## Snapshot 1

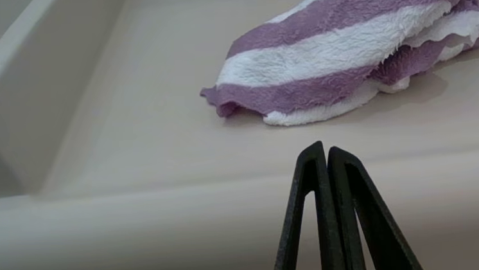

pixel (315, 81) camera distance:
22.0 cm
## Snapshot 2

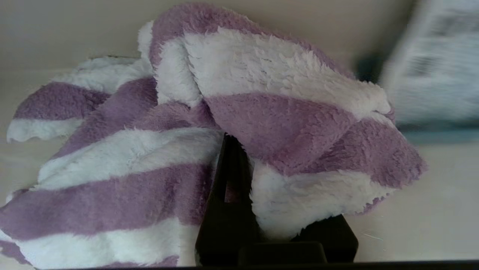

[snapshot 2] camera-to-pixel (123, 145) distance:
12.4 cm
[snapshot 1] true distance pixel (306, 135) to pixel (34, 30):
17.3 cm
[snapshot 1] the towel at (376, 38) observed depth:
20.4 cm
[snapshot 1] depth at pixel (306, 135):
22.7 cm
